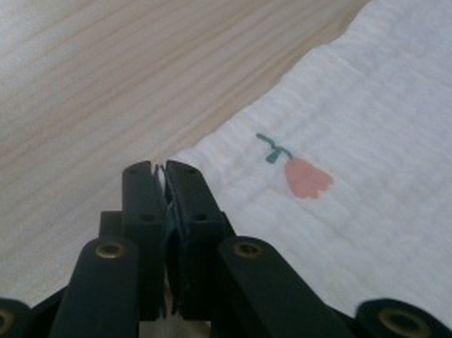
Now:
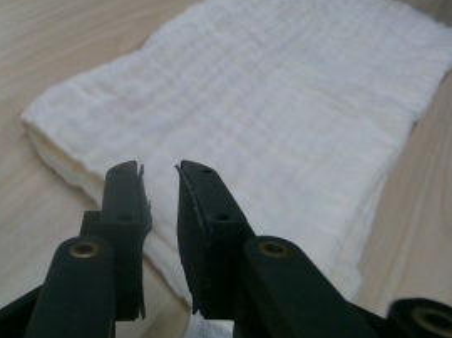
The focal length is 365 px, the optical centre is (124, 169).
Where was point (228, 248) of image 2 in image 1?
on the gripper
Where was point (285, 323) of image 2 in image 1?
on the gripper
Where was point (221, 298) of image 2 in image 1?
on the gripper
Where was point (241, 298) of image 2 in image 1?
on the gripper
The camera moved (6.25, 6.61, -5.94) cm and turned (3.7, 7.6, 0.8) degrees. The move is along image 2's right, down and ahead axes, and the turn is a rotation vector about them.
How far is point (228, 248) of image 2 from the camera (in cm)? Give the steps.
Match in image 1: it moves with the camera, so can't triangulate
Depth by eye ≈ 7.5 cm
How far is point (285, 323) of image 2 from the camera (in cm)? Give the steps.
Match in image 1: it moves with the camera, so can't triangulate
Depth by eye ≈ 5.3 cm
